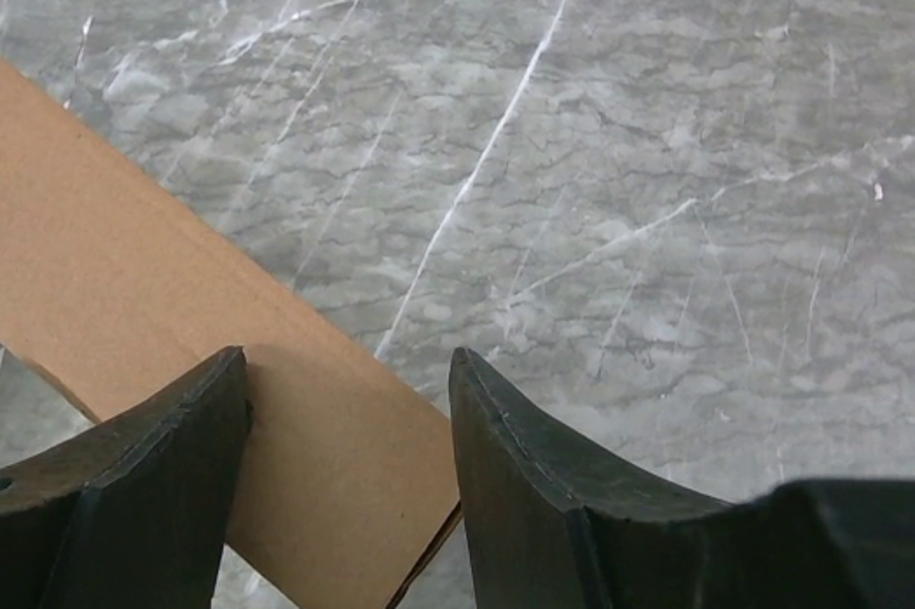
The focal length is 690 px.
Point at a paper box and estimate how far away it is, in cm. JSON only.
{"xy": [0, 198], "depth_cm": 15.8}
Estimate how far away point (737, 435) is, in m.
0.251
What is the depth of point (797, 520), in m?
0.033
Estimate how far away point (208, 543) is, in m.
0.117
